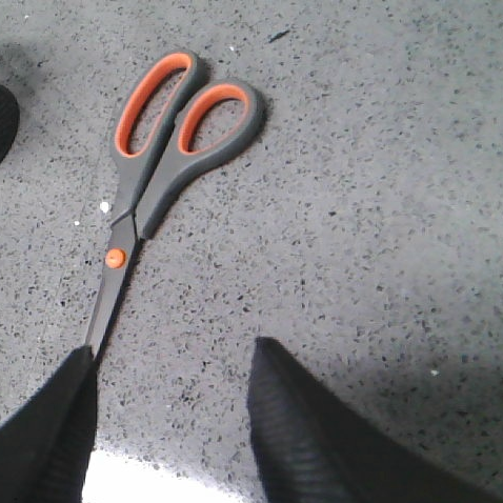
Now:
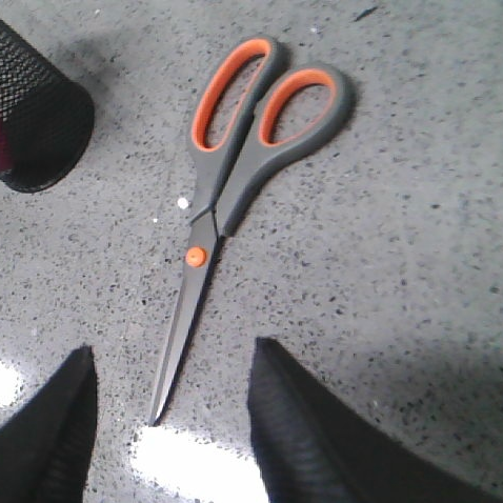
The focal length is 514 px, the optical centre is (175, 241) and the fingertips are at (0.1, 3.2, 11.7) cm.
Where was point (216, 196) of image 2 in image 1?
[136, 201]
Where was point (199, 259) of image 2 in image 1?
[118, 260]
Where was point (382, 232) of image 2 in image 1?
[286, 236]
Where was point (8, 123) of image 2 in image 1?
out of view
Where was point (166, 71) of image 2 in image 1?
[93, 78]
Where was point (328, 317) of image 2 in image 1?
[236, 314]
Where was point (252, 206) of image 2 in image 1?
[170, 211]
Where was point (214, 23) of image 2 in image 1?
[140, 36]
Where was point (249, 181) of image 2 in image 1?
[168, 187]
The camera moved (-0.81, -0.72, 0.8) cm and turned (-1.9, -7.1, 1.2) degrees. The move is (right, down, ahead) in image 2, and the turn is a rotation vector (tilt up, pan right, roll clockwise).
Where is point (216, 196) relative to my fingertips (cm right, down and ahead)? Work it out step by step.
Match in image 1: (136, 201)
Lens distortion: small
Corrected for the turn = (136, 201) rotated by (1.9, 7.1, -1.2) degrees = (199, 184)
Disparity in x = 199 - 216 = -17 px
Pixels from centre = 199 - 175 = 24 px
Depth = (focal length · move right - pixels from centre · move ahead) / disparity = (514 · (-0.81) - 24 · 0.8) / (-17) = (-416.34 - 19.2) / (-17) = -435.54 / (-17) = 25.6 cm
Right of the camera = (x - centre x) · depth / focal length = (216 - 175) · 25.6 / 514 = 2.0 cm
Down from the camera = (y - centre y) · depth / focal length = (196 - 241) · 25.6 / 514 = -2.2 cm
Offset = (right, down, depth) - fingertips = (2.0, -2.2, 25.6) - (0.1, 3.2, 11.7) = (1.9, -5.4, 13.9) cm
If I closed now, would that point be between the fingertips? no
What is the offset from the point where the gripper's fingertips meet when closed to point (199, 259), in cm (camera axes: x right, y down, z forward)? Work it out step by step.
Match in image 1: (118, 260)
Lens distortion: small
Corrected for the turn = (118, 260) rotated by (1.9, 7.1, -1.2) degrees = (182, 243)
Disparity in x = 182 - 199 = -17 px
Pixels from centre = 182 - 175 = 7 px
Depth = (focal length · move right - pixels from centre · move ahead) / disparity = (514 · (-0.81) - 7 · 0.8) / (-17) = (-416.34 - 5.6) / (-17) = -421.94 / (-17) = 24.8 cm
Right of the camera = (x - centre x) · depth / focal length = (199 - 175) · 24.8 / 514 = 1.2 cm
Down from the camera = (y - centre y) · depth / focal length = (259 - 241) · 24.8 / 514 = 0.9 cm
Offset = (right, down, depth) - fingertips = (1.2, 0.9, 24.8) - (0.1, 3.2, 11.7) = (1.1, -2.3, 13.1) cm
If I closed now, would that point be between the fingertips? no
